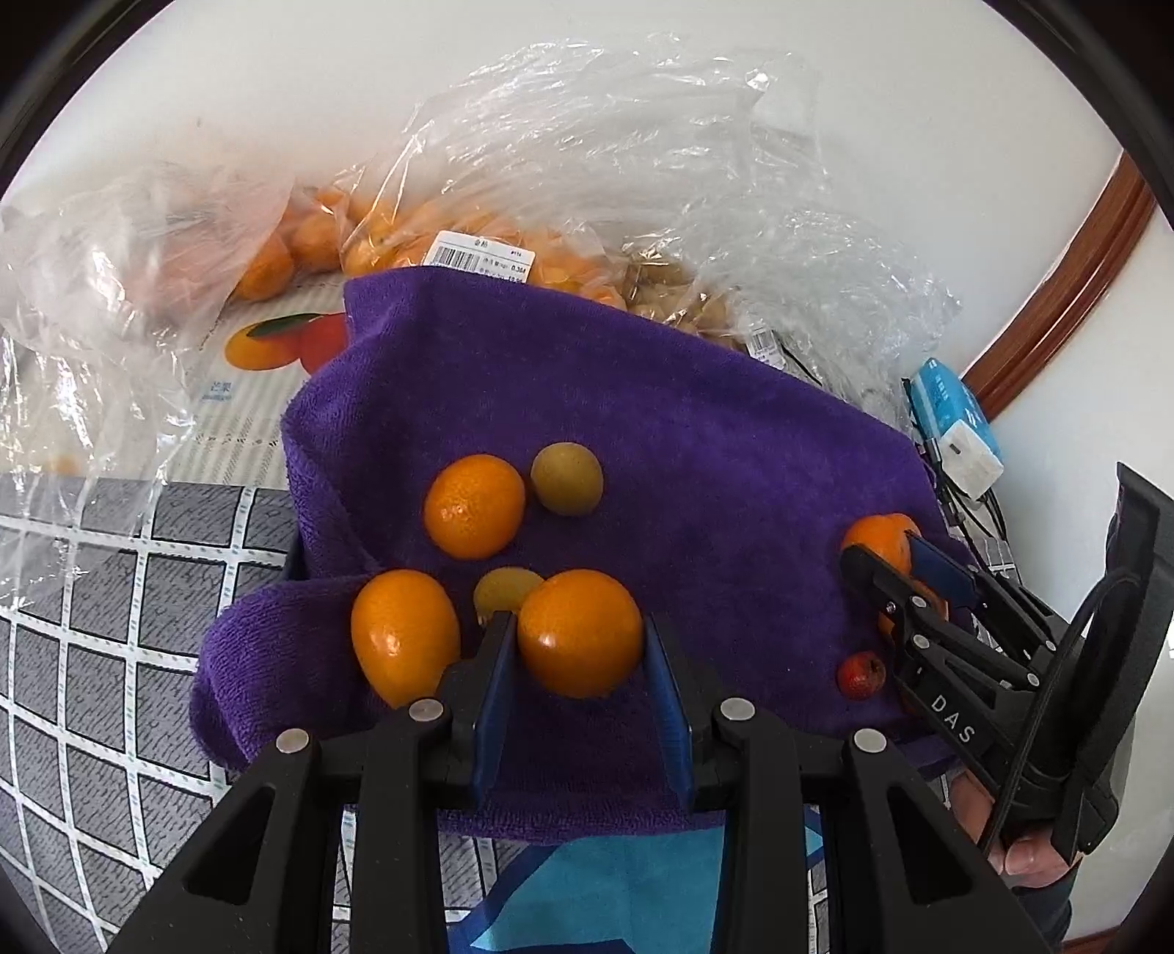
the purple towel depth from viewpoint: 209 mm.
estimated width of the small smooth orange fruit: 31 mm.
camera depth of the small smooth orange fruit: 102 mm.
